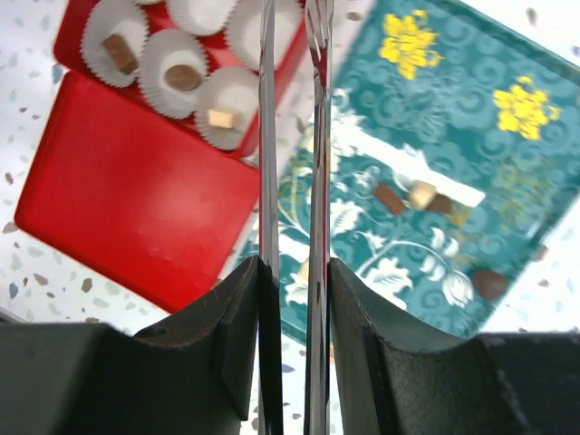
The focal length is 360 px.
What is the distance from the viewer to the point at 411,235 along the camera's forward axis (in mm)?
380

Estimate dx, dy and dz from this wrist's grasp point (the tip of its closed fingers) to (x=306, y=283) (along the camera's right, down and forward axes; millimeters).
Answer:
(12, 50, 253)

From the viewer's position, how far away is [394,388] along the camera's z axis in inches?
2.23

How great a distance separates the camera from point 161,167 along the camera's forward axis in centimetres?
39.8

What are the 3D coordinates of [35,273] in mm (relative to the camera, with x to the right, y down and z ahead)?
(-327, 63, 440)

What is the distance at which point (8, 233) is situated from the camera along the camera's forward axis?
0.434 metres

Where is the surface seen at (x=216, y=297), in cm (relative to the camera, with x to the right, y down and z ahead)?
(-2.2, 2.1, 9.8)

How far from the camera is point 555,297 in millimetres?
382

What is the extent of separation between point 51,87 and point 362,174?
1.177 ft

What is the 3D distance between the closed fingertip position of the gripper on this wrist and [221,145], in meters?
0.242

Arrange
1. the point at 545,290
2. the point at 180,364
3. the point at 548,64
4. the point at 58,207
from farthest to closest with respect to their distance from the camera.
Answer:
1. the point at 58,207
2. the point at 545,290
3. the point at 548,64
4. the point at 180,364

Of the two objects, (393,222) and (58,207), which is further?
(58,207)

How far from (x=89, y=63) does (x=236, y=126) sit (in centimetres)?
16.3

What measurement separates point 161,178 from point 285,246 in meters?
0.159

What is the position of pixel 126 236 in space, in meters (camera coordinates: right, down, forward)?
(-0.201, 0.017, 0.418)

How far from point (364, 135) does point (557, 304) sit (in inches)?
10.97

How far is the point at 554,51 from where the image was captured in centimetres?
33.7

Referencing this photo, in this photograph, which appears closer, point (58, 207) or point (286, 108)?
point (286, 108)

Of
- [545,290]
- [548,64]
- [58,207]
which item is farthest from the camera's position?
[58,207]

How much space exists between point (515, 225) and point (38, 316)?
577 millimetres

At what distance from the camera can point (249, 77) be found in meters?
0.351

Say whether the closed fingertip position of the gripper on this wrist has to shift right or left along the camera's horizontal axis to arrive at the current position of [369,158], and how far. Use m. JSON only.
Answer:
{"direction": "right", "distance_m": 0.076}

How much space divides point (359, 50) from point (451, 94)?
4.00 inches

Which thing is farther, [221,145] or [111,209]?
[111,209]

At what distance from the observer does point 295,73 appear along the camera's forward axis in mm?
364

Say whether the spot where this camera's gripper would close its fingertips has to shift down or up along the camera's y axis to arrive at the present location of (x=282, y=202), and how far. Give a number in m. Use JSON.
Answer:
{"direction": "up", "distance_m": 0.040}

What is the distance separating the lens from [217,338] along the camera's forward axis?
0.071 meters
